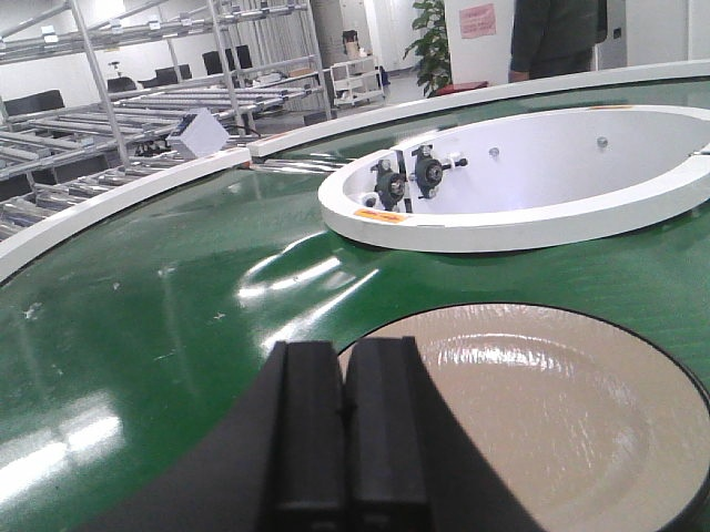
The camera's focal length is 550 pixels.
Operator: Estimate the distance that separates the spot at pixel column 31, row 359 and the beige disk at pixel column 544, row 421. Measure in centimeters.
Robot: 51.3
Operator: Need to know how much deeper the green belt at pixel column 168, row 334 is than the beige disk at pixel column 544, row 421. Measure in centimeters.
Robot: 25.4
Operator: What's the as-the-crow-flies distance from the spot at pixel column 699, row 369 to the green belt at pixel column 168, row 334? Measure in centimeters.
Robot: 46.3
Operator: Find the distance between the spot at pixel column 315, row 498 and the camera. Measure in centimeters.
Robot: 7.8
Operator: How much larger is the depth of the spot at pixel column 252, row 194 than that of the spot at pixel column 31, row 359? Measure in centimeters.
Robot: 49.2
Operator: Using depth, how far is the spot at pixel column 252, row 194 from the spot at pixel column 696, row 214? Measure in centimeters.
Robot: 73.6
